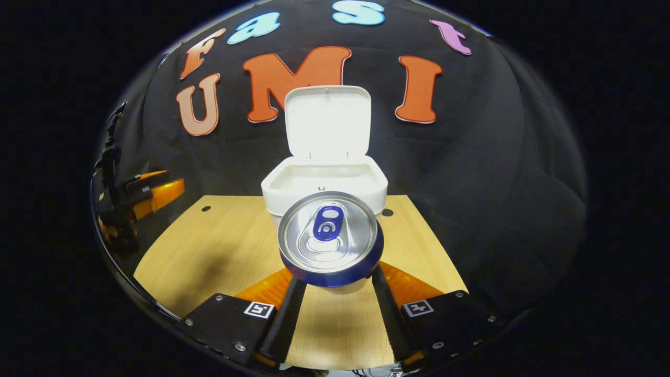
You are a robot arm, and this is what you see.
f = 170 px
1. Depth check: is the surface at column 400, row 254 in front of the blue pop can at column 328, row 237 from the camera's point of view? Answer yes or no.
no
2. The surface at column 294, row 242 or the light wooden table at column 219, row 246, farther from camera?
the light wooden table at column 219, row 246
3. Identify whichever of the surface at column 292, row 237 and the surface at column 473, row 186 lies farther from the camera.
the surface at column 473, row 186
